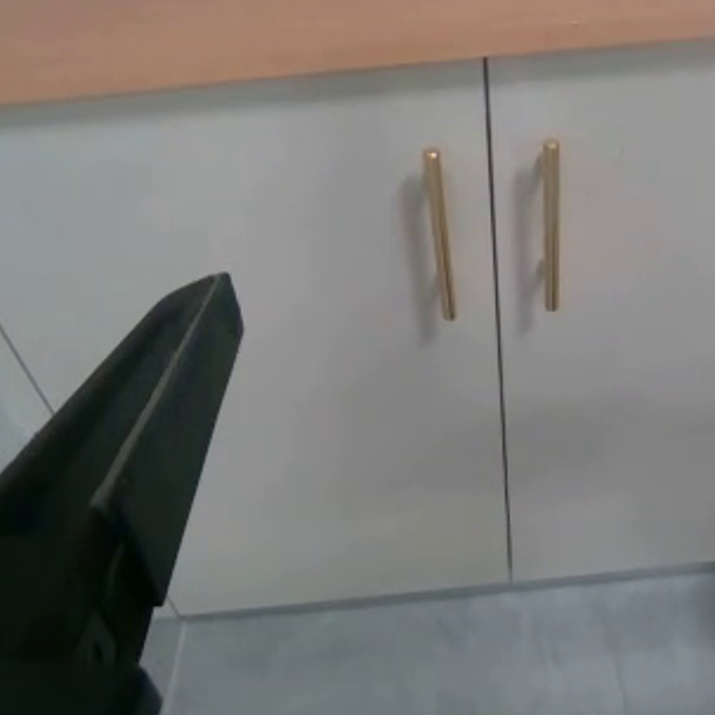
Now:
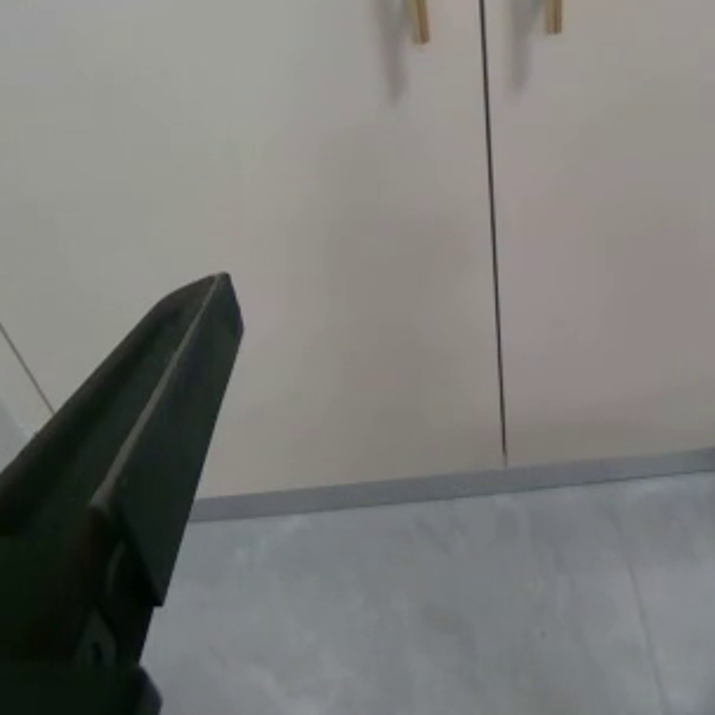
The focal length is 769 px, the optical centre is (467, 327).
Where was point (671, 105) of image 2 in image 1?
[644, 338]
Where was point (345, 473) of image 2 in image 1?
[375, 588]
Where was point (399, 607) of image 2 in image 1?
[420, 696]
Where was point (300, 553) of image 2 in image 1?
[333, 645]
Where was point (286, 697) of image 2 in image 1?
out of view
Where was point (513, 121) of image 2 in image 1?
[519, 353]
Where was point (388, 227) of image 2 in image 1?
[417, 422]
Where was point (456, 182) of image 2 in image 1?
[473, 392]
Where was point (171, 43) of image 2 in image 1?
[252, 313]
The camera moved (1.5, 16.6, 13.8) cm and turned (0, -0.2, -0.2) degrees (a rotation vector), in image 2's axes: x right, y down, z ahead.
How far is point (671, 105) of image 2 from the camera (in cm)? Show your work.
Same point in image 1: (644, 338)
Lens distortion: small
With the camera's turn undone = (644, 338) rotated by (0, 0.2, 0.2) degrees = (647, 339)
Disparity in y = 339 - 105 = 234 px
Pixels from centre = 339 - 327 = 12 px
Depth = (focal length × move down - pixels from centre × move ahead) / disparity = (769 × 16.6 - 12 × 13.8) / 234 = (12765.4 - 165.6) / 234 = 12599.8 / 234 = 53.8 cm
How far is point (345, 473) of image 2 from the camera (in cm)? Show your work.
Same point in image 1: (375, 588)
Lens distortion: small
With the camera's turn undone = (375, 588) rotated by (0, 0.2, 0.2) degrees = (377, 588)
Disparity in y = 588 - 473 = 115 px
Pixels from centre = 588 - 327 = 261 px
Depth = (focal length × move down - pixels from centre × move ahead) / disparity = (769 × 16.6 - 261 × 13.8) / 115 = (12765.4 - 3601.8) / 115 = 9163.6 / 115 = 79.7 cm
